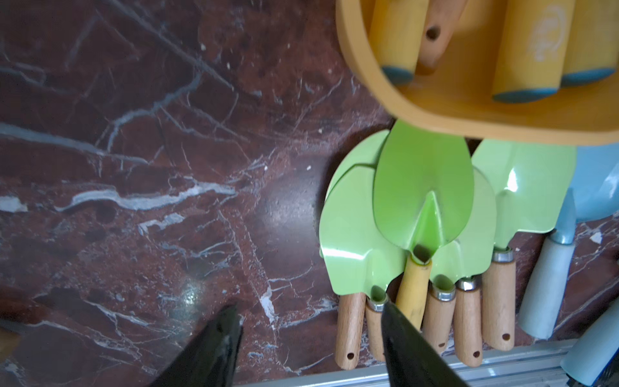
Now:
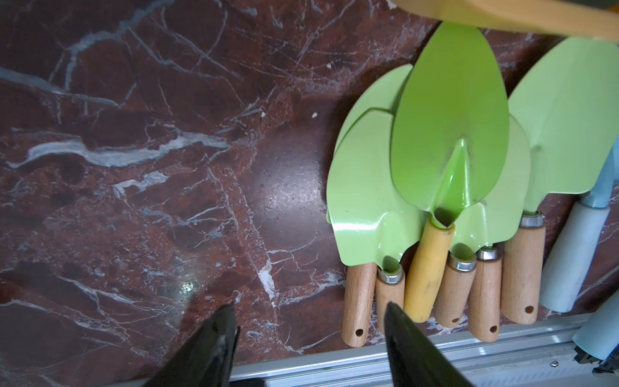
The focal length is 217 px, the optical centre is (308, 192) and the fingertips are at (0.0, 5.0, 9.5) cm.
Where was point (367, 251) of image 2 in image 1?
[356, 281]
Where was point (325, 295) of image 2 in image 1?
[321, 319]
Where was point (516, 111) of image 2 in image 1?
[480, 165]
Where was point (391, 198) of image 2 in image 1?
[375, 237]
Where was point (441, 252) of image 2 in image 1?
[421, 284]
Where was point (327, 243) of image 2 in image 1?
[321, 273]
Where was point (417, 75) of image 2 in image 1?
[393, 141]
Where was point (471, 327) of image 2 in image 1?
[457, 351]
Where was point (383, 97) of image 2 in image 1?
[366, 154]
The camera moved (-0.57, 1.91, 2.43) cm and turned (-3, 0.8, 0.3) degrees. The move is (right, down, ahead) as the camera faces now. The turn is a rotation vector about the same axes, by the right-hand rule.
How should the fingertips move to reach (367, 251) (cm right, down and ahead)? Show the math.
In image 1: (356, 281)
Lens distortion: small, but non-square pixels can throw off triangulation
Depth by eye ≈ 15.4 cm
Right of the camera ≈ 4.2 cm
Down from the camera ≈ 3.9 cm
Offset = (right, down, depth) - fingertips = (4.2, 3.9, 15.4) - (0.0, 5.0, 9.5) = (4.2, -1.1, 5.9) cm
Would closing now pinch that exact spot? no
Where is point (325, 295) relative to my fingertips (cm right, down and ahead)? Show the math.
In image 1: (321, 319)
Lens distortion: small
With the camera's turn undone = (321, 319) rotated by (3, -0.8, -0.3) degrees = (318, 304)
Parallax in y = 304 - 295 = 9 px, too small to triangulate
Depth by eye ≈ 20.2 cm
Right of the camera ≈ 1.6 cm
Down from the camera ≈ 9.0 cm
Offset = (right, down, depth) - fingertips = (1.6, 9.0, 20.2) - (0.0, 5.0, 9.5) = (1.6, 4.0, 10.7) cm
Would closing now pinch that exact spot? no
